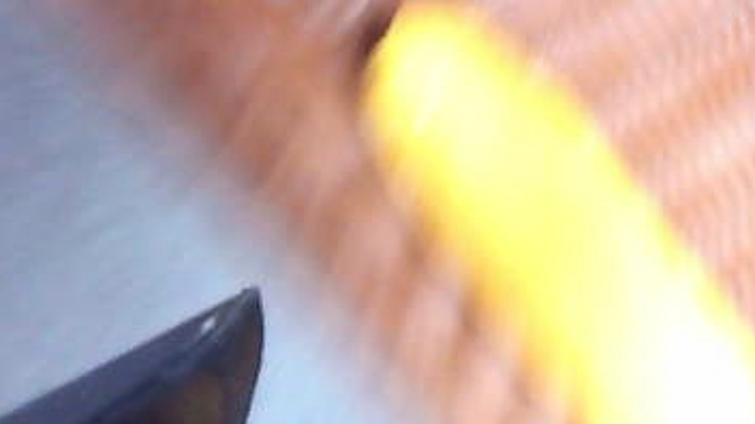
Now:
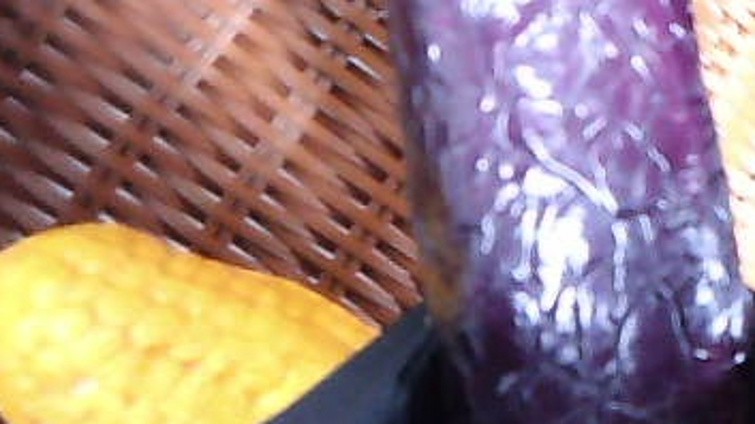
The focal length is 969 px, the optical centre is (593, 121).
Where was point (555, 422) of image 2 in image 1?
moved
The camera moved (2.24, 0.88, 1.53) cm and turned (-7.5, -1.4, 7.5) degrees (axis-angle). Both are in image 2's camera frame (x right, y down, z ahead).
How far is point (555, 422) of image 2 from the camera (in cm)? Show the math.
Match in image 1: it moved, so can't triangulate
Depth by eye ≈ 8.7 cm
